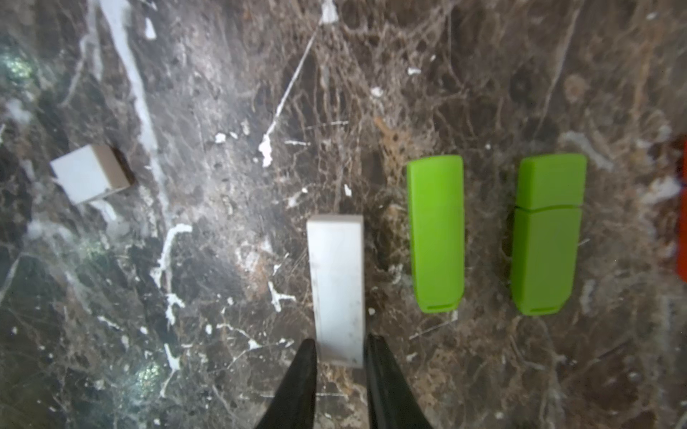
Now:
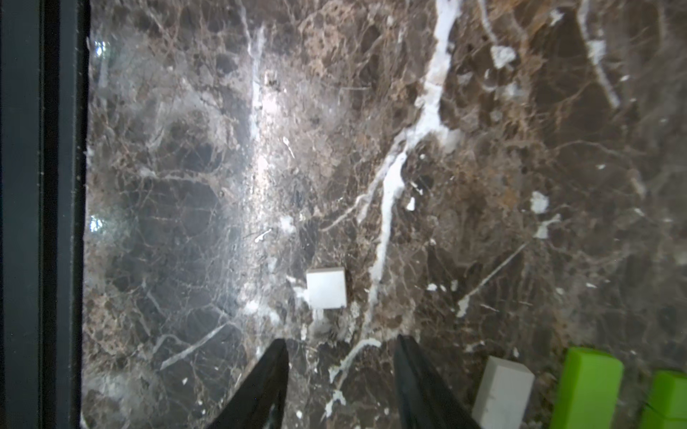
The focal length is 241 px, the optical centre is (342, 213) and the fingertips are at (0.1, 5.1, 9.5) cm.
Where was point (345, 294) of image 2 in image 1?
[109, 175]
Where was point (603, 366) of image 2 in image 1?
[439, 169]
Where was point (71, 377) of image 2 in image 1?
out of view
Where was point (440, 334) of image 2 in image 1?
[253, 195]
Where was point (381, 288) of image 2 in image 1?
[163, 158]
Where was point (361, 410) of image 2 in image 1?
[204, 307]
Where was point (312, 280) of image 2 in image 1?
[61, 168]
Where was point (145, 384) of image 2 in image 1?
out of view
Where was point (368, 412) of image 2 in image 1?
[212, 307]
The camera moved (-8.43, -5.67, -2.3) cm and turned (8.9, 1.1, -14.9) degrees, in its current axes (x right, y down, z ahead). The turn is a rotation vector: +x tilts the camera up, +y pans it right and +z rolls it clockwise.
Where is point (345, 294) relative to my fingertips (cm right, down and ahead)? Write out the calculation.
Match in image 1: (109, 175)
Lens distortion: small
Corrected for the turn = (109, 175) rotated by (-8.9, -1.1, 14.9) degrees = (120, 154)
Shift in x = 120 - 345 = -225 px
Pixels from centre = 120 - 342 = -222 px
Depth = (focal length * move right - pixels from centre * move ahead) / shift = (241 * (-8.43) - (-222) * (-2.3)) / (-225) = (-2031.63 - 510.6) / (-225) = -2542.23 / (-225) = 11.3 cm
Right of the camera ≈ 0.1 cm
Down from the camera ≈ 3.6 cm
From the fingertips = (right, down, depth) - fingertips = (0.1, 3.6, 11.3) - (0.1, 5.1, 9.5) = (0.0, -1.5, 1.8) cm
Between the fingers? no
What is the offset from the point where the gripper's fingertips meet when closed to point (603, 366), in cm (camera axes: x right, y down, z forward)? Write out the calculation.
Match in image 1: (439, 169)
Lens distortion: small
Corrected for the turn = (439, 169) rotated by (-8.9, -1.1, 14.9) degrees = (436, 232)
Shift in x = 436 - 603 = -167 px
Pixels from centre = 436 - 342 = 94 px
Depth = (focal length * move right - pixels from centre * move ahead) / shift = (241 * (-8.43) - 94 * (-2.3)) / (-167) = (-2031.63 - (-216.2)) / (-167) = -1815.43 / (-167) = 10.9 cm
Right of the camera ≈ 11.9 cm
Down from the camera ≈ 6.6 cm
From the fingertips = (right, down, depth) - fingertips = (11.9, 6.6, 10.9) - (0.1, 5.1, 9.5) = (11.8, 1.5, 1.4) cm
Between the fingers? no
